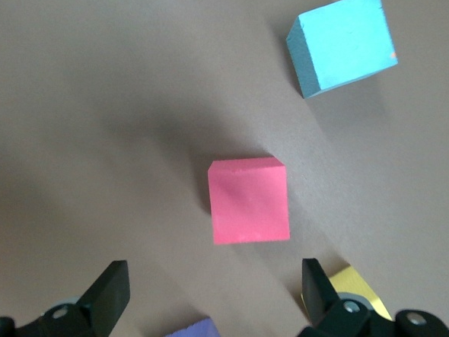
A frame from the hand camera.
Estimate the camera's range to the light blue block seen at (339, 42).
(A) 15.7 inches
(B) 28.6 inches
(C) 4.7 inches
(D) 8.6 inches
D
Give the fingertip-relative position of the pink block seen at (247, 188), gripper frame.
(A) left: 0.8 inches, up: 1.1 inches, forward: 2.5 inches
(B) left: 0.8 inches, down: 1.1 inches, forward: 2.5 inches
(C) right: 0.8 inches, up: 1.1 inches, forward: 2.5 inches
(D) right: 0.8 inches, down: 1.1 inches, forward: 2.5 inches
C
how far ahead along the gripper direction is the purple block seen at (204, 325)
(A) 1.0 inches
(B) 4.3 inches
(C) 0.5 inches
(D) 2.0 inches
B
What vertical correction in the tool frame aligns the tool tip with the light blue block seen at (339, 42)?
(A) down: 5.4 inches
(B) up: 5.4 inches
B
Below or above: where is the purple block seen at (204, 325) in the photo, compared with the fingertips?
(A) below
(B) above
A
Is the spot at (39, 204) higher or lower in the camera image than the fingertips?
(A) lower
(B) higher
B
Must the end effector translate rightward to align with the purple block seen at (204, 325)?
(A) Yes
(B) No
B
